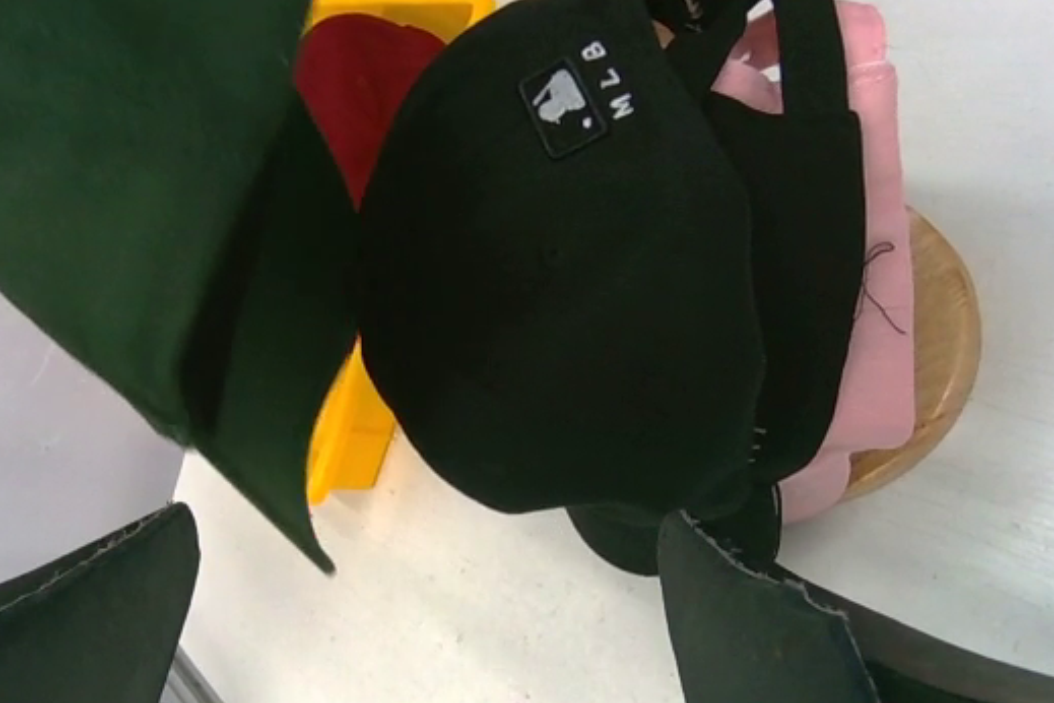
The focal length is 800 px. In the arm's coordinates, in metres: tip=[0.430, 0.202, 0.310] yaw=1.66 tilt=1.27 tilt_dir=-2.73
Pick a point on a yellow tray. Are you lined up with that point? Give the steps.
Yellow tray: at (358, 425)
Going straight down, the gripper lands at: (909, 591)
Error right in the image ≈ -0.339 m
Error up in the image ≈ 0.127 m
Image right, in the arm's axes = (cos(yaw), sin(yaw)) = (cos(1.66), sin(1.66)) = (-0.089, 0.996)
Image up, in the arm's axes = (-sin(yaw), cos(yaw)) = (-0.996, -0.089)
Move = error right · image right + error up · image up = -0.339 · (-0.089, 0.996) + 0.127 · (-0.996, -0.089) = (-0.096, -0.349) m
Target = tip + move = (0.430, 0.202) + (-0.096, -0.349) = (0.334, -0.147) m
Length of the move = √((-0.096)² + (-0.349)²) = 0.362 m
Lined up (within 0.02 m)? 0.362 ≥ 0.02, so no
